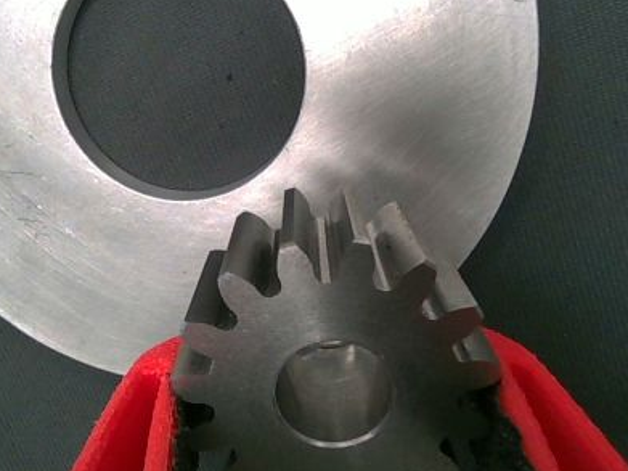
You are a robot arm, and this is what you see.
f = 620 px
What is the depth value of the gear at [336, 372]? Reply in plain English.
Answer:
Along the camera's viewing axis, the gear at [336, 372] is 8.7 cm out.
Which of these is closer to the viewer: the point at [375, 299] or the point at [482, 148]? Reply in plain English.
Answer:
Measured from the camera, the closer of the point at [375, 299] and the point at [482, 148] is the point at [375, 299].
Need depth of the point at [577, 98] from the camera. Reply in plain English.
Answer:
The distance from the camera to the point at [577, 98] is 12.3 cm.
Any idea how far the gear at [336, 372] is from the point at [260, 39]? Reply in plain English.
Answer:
Straight-line distance, the gear at [336, 372] to the point at [260, 39]: 6.8 cm.
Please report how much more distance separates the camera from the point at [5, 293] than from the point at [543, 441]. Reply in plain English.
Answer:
In this image, the point at [5, 293] is behind the point at [543, 441] by roughly 5.7 cm.
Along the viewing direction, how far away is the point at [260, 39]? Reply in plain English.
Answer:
The point at [260, 39] lies at roughly 12.0 cm from the camera.
